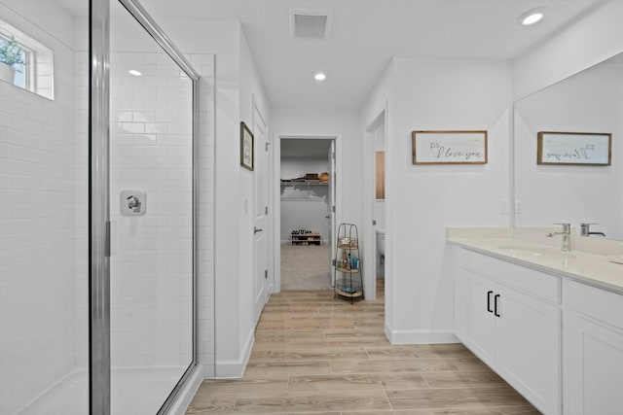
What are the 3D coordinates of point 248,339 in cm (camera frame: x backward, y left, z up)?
(-252, 49, -102)

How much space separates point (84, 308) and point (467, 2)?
2533 millimetres

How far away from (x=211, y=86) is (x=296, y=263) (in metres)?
4.30

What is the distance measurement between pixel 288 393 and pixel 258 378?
269mm

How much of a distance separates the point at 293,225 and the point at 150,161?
23.4 feet

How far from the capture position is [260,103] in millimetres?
3182

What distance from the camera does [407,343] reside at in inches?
106

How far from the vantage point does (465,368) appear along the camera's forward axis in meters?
2.32

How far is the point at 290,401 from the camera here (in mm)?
1939

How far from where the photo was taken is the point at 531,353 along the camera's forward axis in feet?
5.77

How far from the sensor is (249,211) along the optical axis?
2.55m

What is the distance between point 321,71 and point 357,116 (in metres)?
1.26

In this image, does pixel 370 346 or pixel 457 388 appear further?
pixel 370 346

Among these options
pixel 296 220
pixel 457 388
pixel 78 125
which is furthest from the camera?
pixel 296 220

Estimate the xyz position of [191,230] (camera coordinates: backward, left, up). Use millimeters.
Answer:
(-2092, 772, -150)

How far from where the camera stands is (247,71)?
8.17 ft

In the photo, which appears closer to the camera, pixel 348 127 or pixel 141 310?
pixel 141 310

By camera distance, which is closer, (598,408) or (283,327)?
(598,408)

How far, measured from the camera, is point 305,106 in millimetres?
4043

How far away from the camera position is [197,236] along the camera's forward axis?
2.15 meters

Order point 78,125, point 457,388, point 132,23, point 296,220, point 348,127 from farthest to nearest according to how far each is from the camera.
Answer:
point 296,220
point 348,127
point 457,388
point 132,23
point 78,125

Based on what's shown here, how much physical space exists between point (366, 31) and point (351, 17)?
0.21 meters

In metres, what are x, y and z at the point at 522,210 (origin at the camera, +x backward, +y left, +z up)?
(-2.64, -1.71, -0.02)
